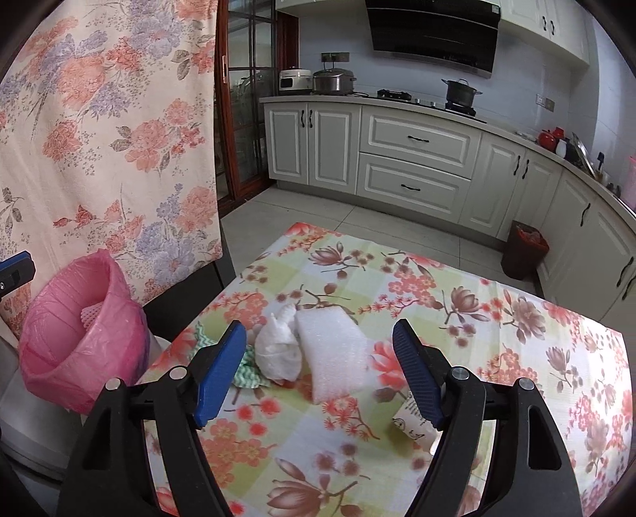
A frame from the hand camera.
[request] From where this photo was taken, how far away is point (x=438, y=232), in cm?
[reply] 151.4cm.
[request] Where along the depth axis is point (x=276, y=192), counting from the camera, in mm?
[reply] 1952mm.
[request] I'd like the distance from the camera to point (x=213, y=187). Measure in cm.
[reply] 57.5cm.
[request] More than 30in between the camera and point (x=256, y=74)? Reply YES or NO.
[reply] YES.
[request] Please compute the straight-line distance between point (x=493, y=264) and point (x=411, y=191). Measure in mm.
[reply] 722mm.
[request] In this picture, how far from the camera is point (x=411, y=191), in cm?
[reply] 144.9cm.
